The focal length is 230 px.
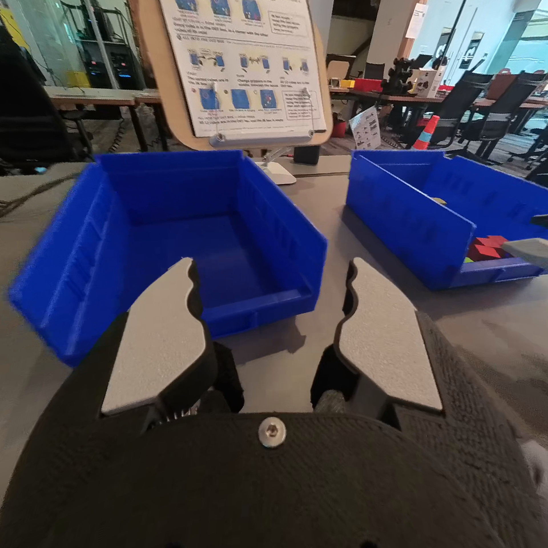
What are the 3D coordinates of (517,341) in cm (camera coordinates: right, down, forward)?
(26.6, 7.4, 25.2)

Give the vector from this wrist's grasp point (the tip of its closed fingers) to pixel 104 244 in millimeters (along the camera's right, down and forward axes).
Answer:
(-192, -24, 117)

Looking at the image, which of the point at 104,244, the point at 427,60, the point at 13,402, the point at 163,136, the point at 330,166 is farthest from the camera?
the point at 427,60

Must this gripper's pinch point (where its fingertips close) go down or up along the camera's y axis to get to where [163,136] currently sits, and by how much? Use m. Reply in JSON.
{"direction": "up", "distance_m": 1.353}

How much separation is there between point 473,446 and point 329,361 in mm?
169

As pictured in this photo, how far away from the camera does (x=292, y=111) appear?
1.518ft

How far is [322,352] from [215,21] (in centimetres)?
55.0

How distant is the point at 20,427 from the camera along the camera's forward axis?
16.9cm

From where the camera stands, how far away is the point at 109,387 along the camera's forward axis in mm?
62

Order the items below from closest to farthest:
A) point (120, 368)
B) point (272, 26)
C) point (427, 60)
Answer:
point (120, 368), point (272, 26), point (427, 60)

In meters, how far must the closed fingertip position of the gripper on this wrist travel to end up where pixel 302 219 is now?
0.097

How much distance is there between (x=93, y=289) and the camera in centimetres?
21.3

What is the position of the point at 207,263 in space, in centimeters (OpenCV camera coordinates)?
(-9.2, -1.4, 31.7)

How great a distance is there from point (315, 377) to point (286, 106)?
1.623 feet

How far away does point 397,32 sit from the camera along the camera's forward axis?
474.7 cm

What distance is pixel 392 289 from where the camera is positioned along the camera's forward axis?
9.8 centimetres

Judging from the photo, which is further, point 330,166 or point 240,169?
point 330,166

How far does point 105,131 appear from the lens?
3.514m

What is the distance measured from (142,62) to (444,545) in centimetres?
497.9

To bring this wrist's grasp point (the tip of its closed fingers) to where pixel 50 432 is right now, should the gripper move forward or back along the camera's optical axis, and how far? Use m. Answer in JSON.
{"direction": "back", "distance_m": 0.091}

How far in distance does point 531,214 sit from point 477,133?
3.725 metres

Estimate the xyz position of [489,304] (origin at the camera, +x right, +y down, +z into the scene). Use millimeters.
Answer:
(274, 38, 292)

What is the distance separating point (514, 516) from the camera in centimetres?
4.1

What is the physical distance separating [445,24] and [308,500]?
779.9 cm

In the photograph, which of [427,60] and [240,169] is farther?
[427,60]

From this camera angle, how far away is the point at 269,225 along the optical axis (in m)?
0.309

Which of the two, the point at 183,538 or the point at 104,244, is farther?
the point at 104,244
